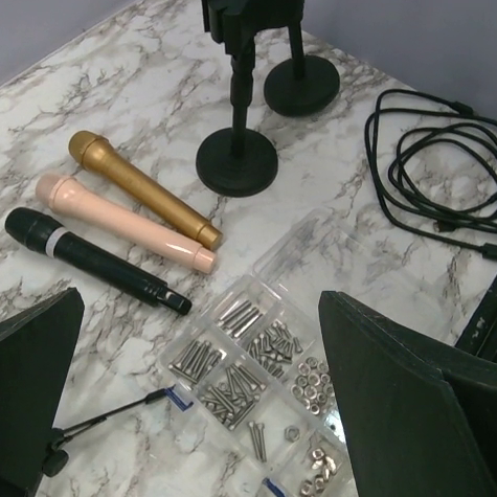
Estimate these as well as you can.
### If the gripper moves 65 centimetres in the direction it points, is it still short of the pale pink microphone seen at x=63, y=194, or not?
No

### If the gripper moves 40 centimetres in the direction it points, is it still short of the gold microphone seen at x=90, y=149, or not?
No

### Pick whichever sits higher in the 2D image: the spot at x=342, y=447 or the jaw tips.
The jaw tips are higher in the 2D image.

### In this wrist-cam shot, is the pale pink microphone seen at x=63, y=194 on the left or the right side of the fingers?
Left, no doubt.

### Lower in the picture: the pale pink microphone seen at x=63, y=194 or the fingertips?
The fingertips are lower in the picture.

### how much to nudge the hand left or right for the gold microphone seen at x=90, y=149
That's 0.156 metres left.

